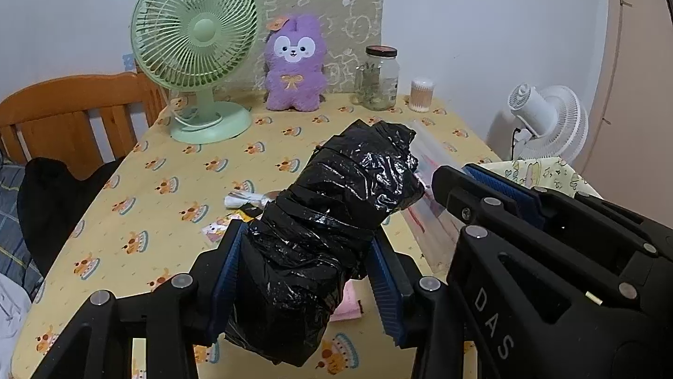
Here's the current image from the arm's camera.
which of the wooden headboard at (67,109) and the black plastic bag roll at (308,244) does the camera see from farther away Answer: The wooden headboard
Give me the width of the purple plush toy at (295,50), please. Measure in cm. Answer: 12.3 centimetres
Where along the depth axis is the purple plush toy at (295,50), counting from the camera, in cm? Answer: 60.0 centimetres
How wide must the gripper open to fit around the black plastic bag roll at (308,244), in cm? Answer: 4.2 centimetres
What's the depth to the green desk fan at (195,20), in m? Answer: 0.371 metres
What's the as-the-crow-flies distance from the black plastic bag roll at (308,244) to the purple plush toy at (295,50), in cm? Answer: 56.3 centimetres
